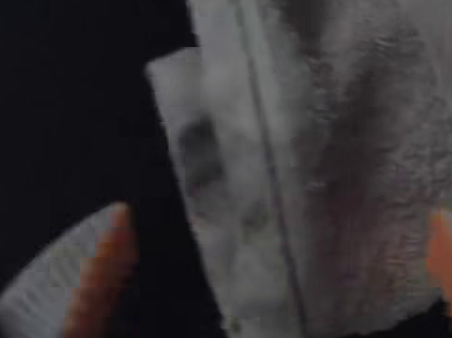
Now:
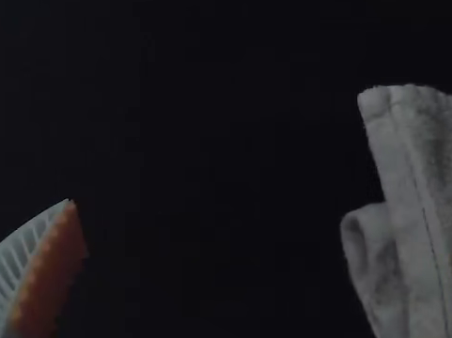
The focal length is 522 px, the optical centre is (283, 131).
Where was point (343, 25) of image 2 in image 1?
out of view
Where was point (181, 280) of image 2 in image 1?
[83, 161]
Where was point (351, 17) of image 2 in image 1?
out of view
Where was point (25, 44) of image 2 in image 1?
out of view
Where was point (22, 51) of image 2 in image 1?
out of view
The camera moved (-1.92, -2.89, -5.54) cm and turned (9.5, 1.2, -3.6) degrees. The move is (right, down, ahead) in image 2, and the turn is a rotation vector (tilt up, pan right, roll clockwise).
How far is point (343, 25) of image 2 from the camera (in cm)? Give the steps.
In image 1: out of view, so can't triangulate
Depth by eye ≈ 23.2 cm
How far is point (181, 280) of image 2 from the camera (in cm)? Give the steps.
In image 1: (83, 161)
Lens distortion: too large to triangulate
Depth by eye ≈ 17.8 cm
